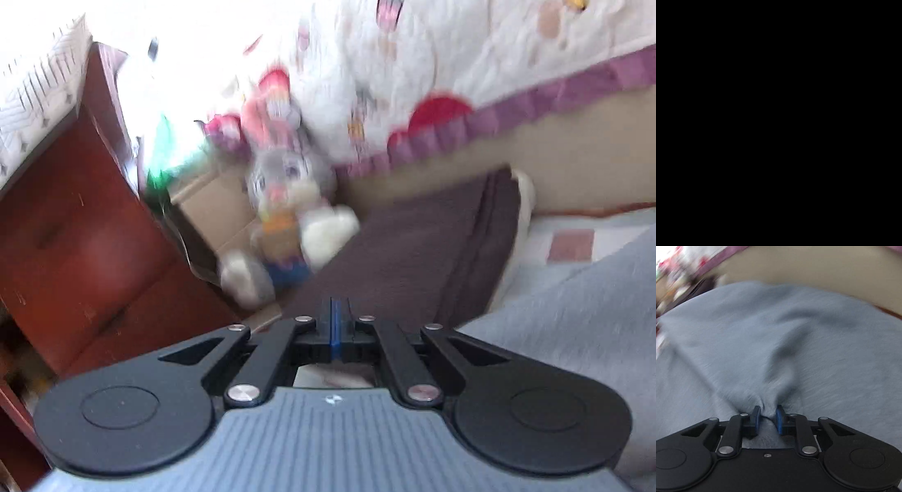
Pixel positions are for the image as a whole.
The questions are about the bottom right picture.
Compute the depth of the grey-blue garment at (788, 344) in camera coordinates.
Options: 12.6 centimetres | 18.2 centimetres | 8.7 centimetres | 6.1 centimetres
18.2 centimetres
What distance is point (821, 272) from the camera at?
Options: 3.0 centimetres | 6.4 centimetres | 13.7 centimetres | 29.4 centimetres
29.4 centimetres
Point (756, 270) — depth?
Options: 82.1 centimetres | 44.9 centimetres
44.9 centimetres
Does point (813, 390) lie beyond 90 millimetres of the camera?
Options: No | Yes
Yes
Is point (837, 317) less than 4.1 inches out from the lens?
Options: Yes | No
No
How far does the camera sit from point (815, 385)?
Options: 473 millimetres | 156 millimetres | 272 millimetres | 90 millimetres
156 millimetres
